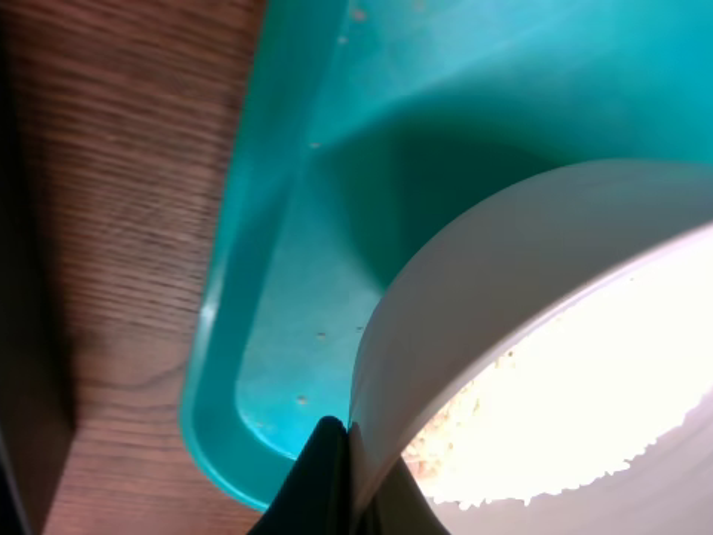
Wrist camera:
> Is the distance from the camera to the surface at (73,274) smaller than the distance from the camera to the surface at (664,289)? Write 1 for yes and 0 for no.
0
> Report the depth value at the surface at (116,138). Measure in mm.
126 millimetres
> distance from camera to the surface at (331,177) (mm)?
133 millimetres
> Is it the surface at (571,326) or the surface at (547,193) that's farther from the camera?
the surface at (571,326)
> Find the distance between the surface at (685,95) and the camera. Measure in mm.
125 millimetres
